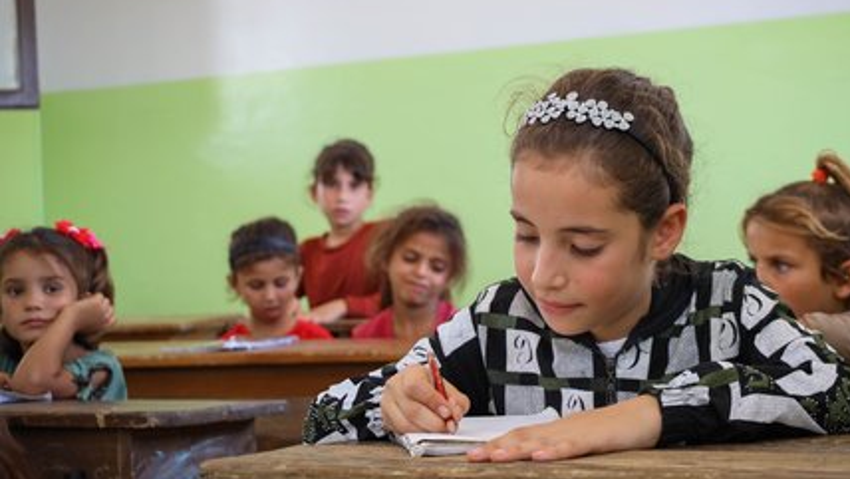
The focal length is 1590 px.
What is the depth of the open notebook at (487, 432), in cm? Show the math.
Endpoints: (407, 451), (555, 410)
Real size ≈ 15.8 cm
Size in pixels = sqrt((555 - 407)^2 + (451 - 410)^2) = 154 px
Depth = focal length * real size / size in pixels = 1590 * 15.8 / 154 = 163.1 cm
